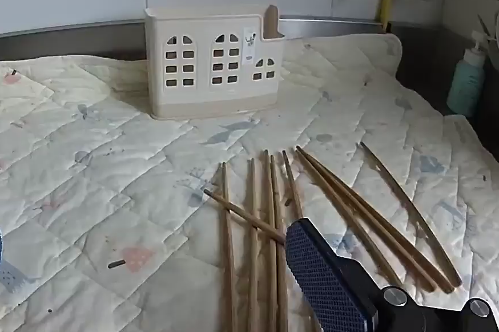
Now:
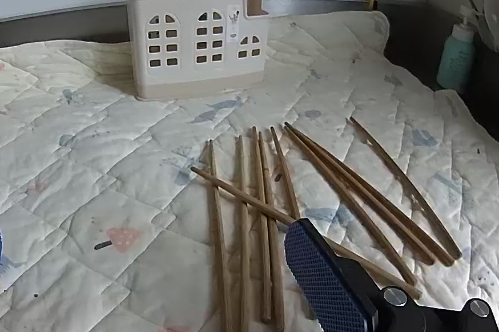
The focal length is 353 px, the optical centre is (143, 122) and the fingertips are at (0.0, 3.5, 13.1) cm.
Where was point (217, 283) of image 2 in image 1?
[225, 304]
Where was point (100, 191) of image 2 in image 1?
[114, 211]
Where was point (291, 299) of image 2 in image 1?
[295, 322]
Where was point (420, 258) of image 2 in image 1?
[421, 285]
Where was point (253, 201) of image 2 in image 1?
[263, 225]
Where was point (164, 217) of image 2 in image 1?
[176, 238]
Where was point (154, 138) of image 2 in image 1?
[168, 159]
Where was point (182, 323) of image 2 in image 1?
out of view
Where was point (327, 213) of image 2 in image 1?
[334, 238]
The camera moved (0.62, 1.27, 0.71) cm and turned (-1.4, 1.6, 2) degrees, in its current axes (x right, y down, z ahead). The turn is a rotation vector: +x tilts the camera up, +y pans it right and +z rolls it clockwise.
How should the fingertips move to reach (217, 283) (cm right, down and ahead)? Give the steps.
Match in image 1: (225, 304)
Lens distortion: too large to triangulate
Estimated depth ≈ 23.2 cm
Right of the camera ≈ 5.3 cm
Down from the camera ≈ 11.6 cm
Offset = (right, down, depth) - fingertips = (5.3, 11.6, 23.2) - (0.0, 3.5, 13.1) = (5.3, 8.1, 10.1) cm
Between the fingers? no
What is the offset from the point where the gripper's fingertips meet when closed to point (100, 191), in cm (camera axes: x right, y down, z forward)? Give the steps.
Match in image 1: (114, 211)
Lens distortion: small
With the camera's turn undone = (114, 211) rotated by (1.4, -1.6, -2) degrees = (107, 203)
Parallax in y = 203 - 191 = 12 px
Pixels from centre = 203 - 122 = 81 px
Depth = (focal length × move down - pixels from centre × move ahead) / parallax = (353 × 1.27 - 81 × 0.71) / 12 = (448.31 - 57.51) / 12 = 390.8 / 12 = 32.6 cm
Right of the camera ≈ -4.1 cm
Down from the camera ≈ 6.5 cm
Offset = (right, down, depth) - fingertips = (-4.1, 6.5, 32.6) - (0.0, 3.5, 13.1) = (-4.1, 3.0, 19.5) cm
Between the fingers? no
